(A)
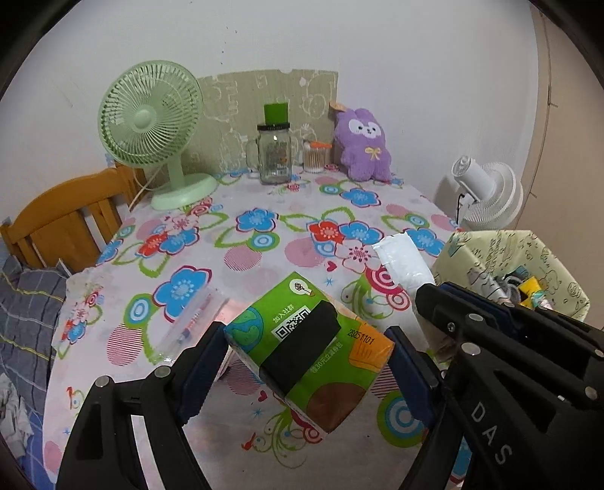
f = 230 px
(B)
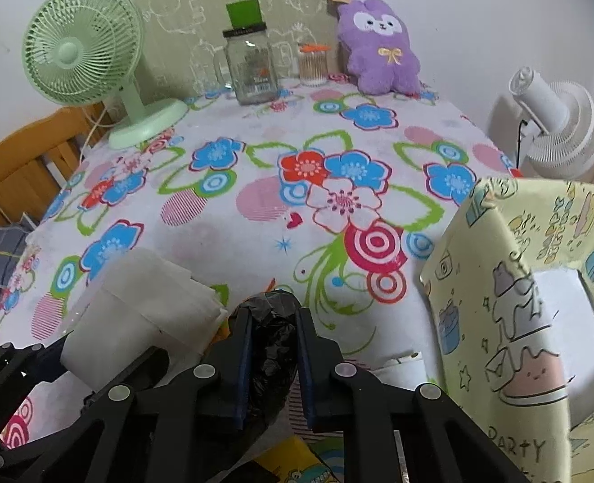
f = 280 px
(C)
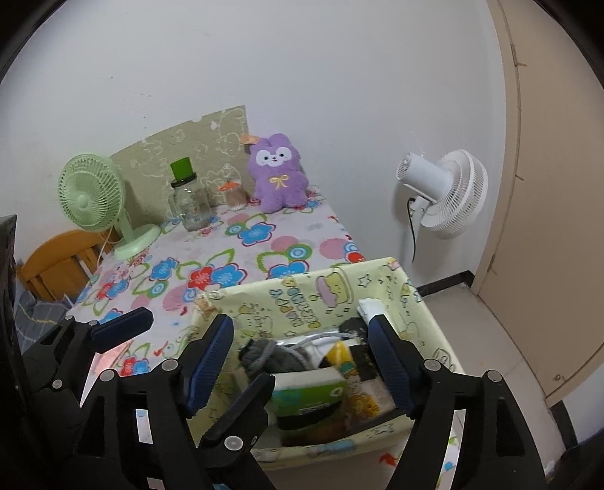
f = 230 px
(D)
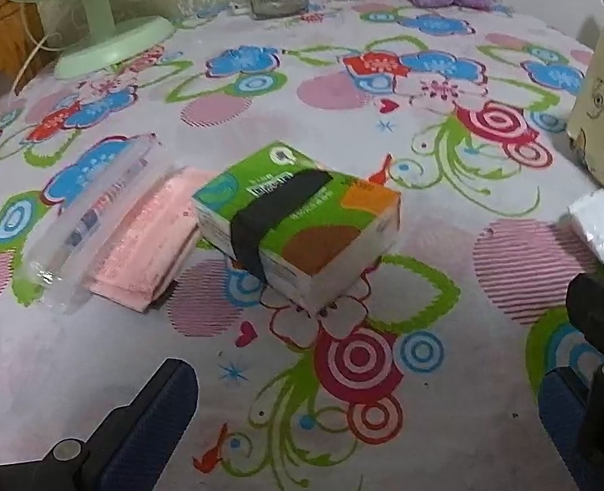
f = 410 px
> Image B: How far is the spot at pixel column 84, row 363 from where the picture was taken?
4.1 inches
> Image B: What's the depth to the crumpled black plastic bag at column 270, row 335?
4.4 inches
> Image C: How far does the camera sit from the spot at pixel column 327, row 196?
28.9 inches
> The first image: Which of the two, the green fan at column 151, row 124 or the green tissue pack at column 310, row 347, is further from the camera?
The green fan
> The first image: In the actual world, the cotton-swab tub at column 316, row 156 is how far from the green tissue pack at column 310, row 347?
21.1 inches
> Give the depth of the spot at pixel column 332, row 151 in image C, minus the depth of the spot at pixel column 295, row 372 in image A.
21.9 inches
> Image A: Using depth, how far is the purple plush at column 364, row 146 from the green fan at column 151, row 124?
18.5 inches
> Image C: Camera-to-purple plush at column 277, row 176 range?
21.4 inches
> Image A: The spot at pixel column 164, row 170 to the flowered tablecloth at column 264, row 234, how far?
17.3 inches
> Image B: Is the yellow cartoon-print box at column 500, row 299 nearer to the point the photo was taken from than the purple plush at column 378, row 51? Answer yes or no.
Yes
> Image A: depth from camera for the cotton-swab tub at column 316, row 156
21.4 inches
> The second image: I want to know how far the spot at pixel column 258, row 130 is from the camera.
14.3 inches
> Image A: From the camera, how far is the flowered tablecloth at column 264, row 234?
14.1 inches
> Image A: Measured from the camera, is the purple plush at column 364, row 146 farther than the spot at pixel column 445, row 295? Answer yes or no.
Yes
